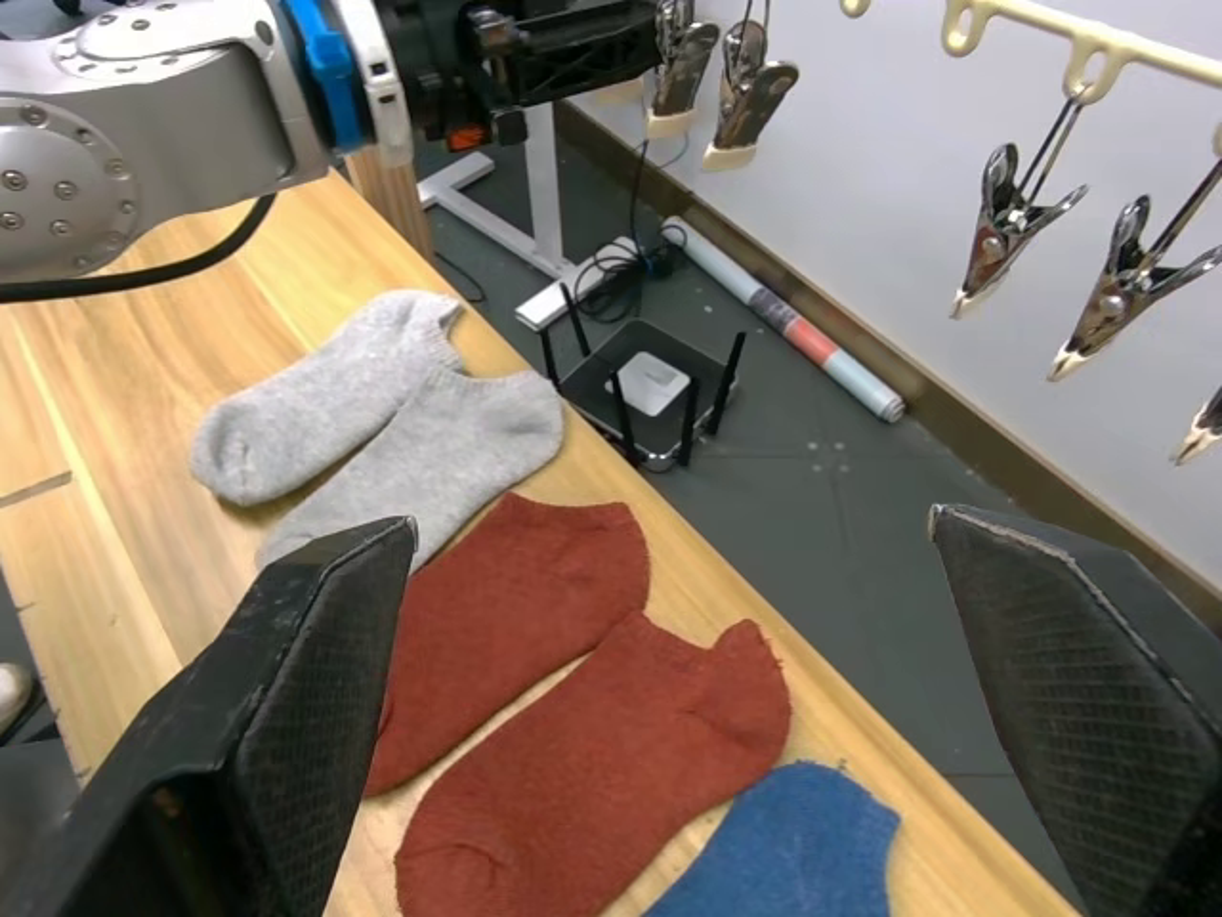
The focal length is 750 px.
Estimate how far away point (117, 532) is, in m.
0.393
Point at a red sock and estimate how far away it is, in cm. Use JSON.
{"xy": [545, 822], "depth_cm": 31.9}
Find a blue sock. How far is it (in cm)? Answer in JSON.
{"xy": [799, 849], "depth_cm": 31.3}
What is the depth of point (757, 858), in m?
0.312
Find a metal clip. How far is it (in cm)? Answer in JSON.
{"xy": [1007, 224], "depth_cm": 22.6}
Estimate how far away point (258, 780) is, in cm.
6.1
